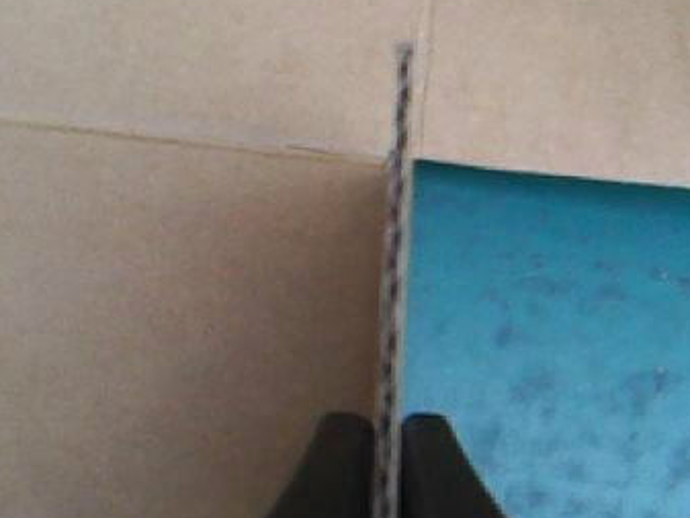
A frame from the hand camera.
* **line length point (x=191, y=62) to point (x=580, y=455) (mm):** 98
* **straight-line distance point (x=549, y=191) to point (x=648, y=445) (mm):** 49
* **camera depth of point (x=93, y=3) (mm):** 179
